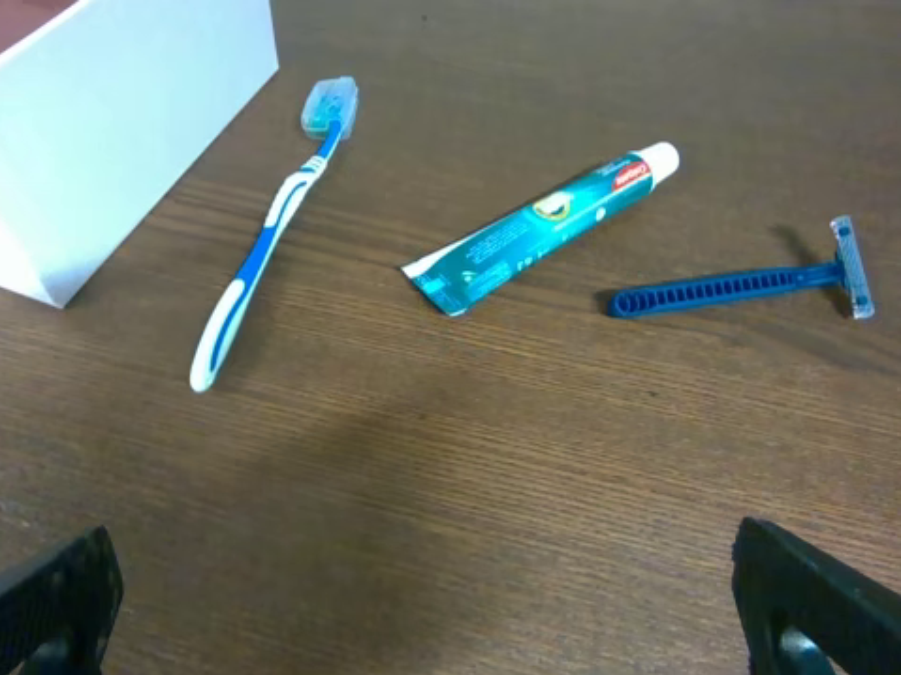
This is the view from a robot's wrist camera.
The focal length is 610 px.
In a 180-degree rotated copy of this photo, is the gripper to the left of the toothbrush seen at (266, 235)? Yes.
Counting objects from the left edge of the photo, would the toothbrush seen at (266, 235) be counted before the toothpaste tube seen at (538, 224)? Yes.
